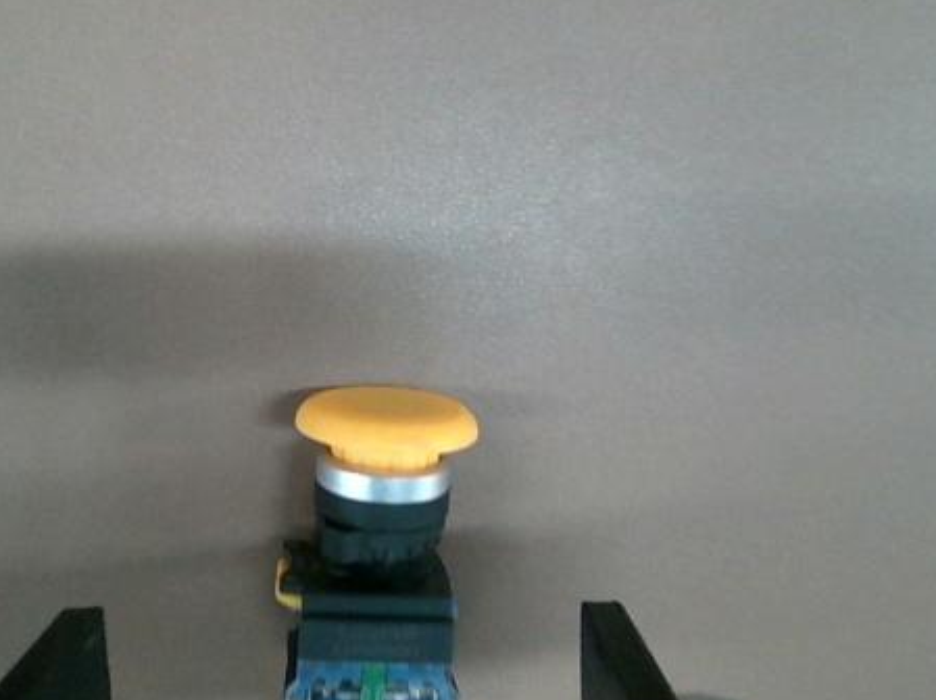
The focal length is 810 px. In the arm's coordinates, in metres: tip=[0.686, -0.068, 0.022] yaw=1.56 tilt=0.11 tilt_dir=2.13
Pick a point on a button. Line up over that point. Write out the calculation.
Button: pixel (376, 605)
Where the gripper would land: (344, 619)
Offset right in the image: about 0.006 m
Offset up in the image: about 0.005 m
Image right, in the arm's axes = (cos(yaw), sin(yaw)) = (cos(1.56), sin(1.56)) = (0.011, 1.000)
Image up, in the arm's axes = (-sin(yaw), cos(yaw)) = (-1.000, 0.011)
Move = offset right * image right + offset up * image up = 0.006 * (0.011, 1.000) + 0.005 * (-1.000, 0.011) = (-0.005, 0.006) m
New position = tip + move = (0.686, -0.068) + (-0.005, 0.006) = (0.681, -0.062) m
Length of the move = sqrt((-0.005)^2 + 0.006^2) = 0.008 m
Already lined up (within 0.02 m)? 0.008 < 0.02, so yes
